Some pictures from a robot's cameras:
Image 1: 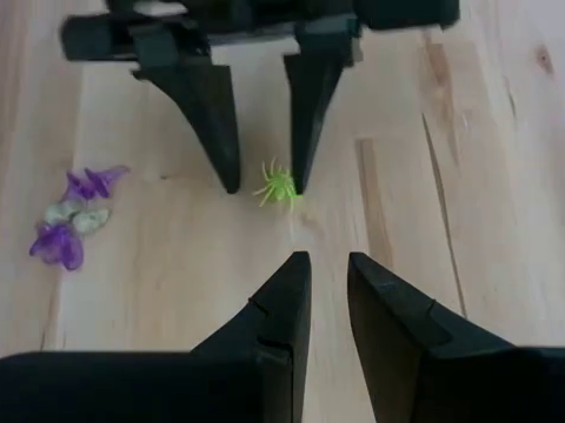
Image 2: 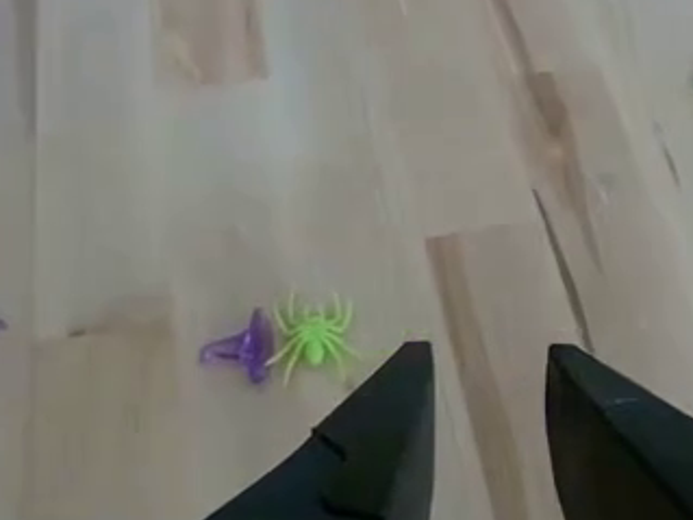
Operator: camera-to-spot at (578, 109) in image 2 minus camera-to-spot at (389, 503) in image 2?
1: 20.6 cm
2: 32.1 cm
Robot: 1
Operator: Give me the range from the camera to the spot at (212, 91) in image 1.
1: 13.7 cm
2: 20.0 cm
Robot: 2
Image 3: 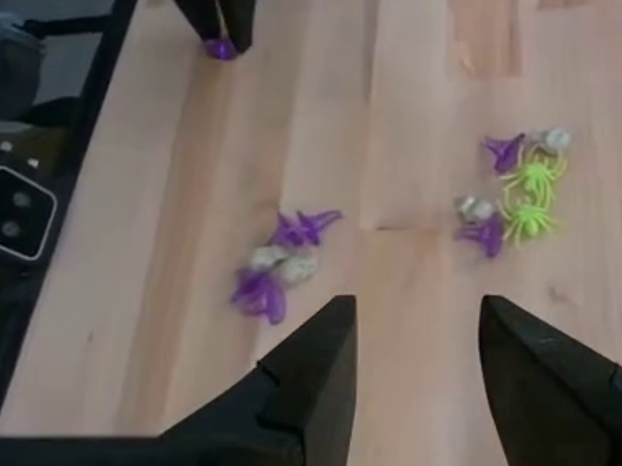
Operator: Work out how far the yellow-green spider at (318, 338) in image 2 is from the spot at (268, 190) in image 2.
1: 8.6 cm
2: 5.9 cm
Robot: 2
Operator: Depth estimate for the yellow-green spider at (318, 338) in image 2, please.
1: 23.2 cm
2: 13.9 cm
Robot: 1
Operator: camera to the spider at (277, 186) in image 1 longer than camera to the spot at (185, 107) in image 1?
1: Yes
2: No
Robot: 1
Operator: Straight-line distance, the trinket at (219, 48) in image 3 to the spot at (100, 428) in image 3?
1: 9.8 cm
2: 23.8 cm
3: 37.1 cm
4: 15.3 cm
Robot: 2
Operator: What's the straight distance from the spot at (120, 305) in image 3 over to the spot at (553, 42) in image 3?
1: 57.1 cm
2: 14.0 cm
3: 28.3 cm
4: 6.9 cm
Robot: 3
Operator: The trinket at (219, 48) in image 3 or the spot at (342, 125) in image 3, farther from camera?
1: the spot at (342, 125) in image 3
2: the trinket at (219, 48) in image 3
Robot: 2
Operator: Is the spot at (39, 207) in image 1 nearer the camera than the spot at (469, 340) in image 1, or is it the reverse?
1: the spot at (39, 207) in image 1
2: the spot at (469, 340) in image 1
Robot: 2
